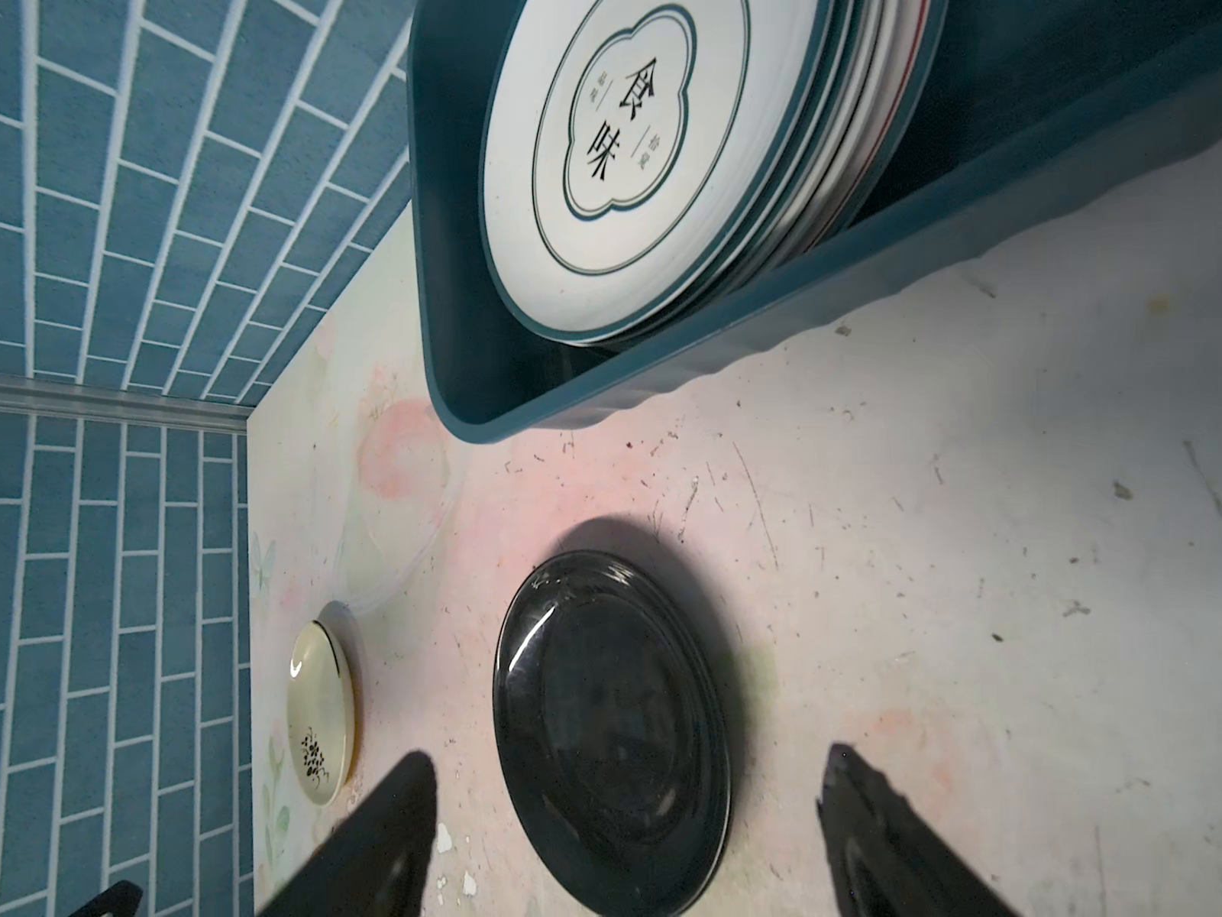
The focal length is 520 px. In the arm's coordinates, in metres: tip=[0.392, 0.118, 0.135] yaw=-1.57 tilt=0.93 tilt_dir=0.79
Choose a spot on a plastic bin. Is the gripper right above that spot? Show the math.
Plastic bin: at (1022, 78)
Spot straight below the gripper: (849, 665)
Offset right in the picture ≈ 0.064 m
Offset up in the picture ≈ 0.169 m
Picture right, in the arm's axes = (cos(yaw), sin(yaw)) = (cos(-1.57), sin(-1.57)) = (0.001, -1.000)
Picture up, in the arm's axes = (-sin(yaw), cos(yaw)) = (1.000, 0.001)
Move = offset right × picture right + offset up × picture up = 0.064 × (0.001, -1.000) + 0.169 × (1.000, 0.001) = (0.169, -0.064) m
New position = tip + move = (0.392, 0.118) + (0.169, -0.064) = (0.561, 0.054) m
Distance to move = √(0.169² + (-0.064)²) = 0.181 m
Lined up (within 0.02 m)? 0.181 ≥ 0.02, so no
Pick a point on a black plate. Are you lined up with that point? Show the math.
Black plate: at (609, 720)
Spot straight below the gripper: (849, 665)
Offset right in the picture ≈ -0.114 m
Offset up in the picture ≈ -0.038 m
Picture right, in the arm's axes = (cos(yaw), sin(yaw)) = (cos(-1.57), sin(-1.57)) = (0.001, -1.000)
Picture up, in the arm's axes = (-sin(yaw), cos(yaw)) = (1.000, 0.001)
Move = offset right × picture right + offset up × picture up = -0.114 × (0.001, -1.000) + (-0.038) × (1.000, 0.001) = (-0.038, 0.114) m
New position = tip + move = (0.392, 0.118) + (-0.038, 0.114) = (0.354, 0.232) m
Distance to move = √((-0.038)² + 0.114²) = 0.120 m
Lined up (within 0.02 m)? 0.120 ≥ 0.02, so no
